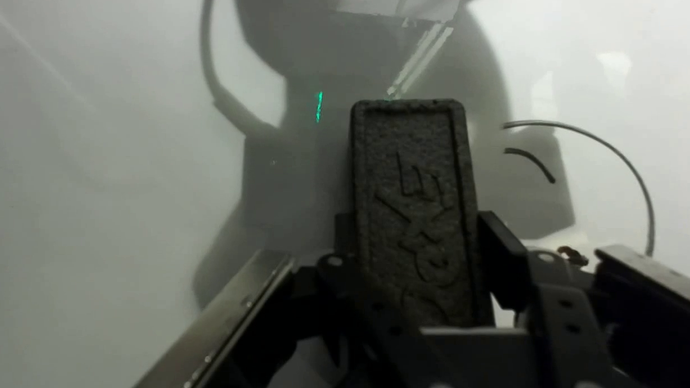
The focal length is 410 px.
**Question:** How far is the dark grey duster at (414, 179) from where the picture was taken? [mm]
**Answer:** 163

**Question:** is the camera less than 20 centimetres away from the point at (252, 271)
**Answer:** yes

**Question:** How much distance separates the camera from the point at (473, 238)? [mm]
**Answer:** 154

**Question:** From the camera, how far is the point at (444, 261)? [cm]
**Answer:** 15.1

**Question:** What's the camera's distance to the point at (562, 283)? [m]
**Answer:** 0.112

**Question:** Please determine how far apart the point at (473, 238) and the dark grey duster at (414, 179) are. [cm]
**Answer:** 3.2

